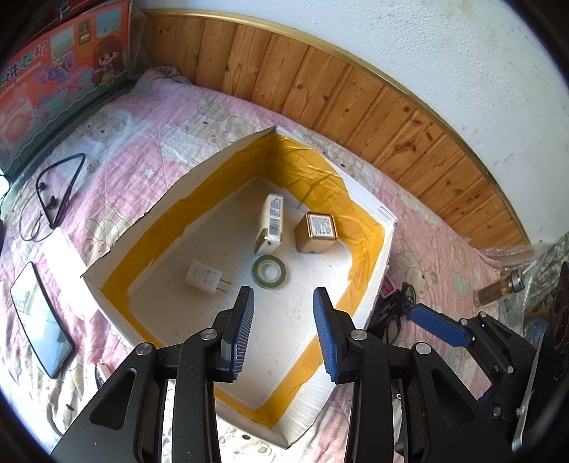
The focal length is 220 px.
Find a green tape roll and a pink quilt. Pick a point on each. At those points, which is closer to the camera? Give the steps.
Green tape roll: at (269, 272), depth ≈ 30.6 cm
Pink quilt: at (159, 130), depth ≈ 36.5 cm
Comparison: 30.6 < 36.5
Closer: green tape roll
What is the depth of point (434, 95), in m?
0.324
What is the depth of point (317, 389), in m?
0.164
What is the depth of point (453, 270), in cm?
47.5
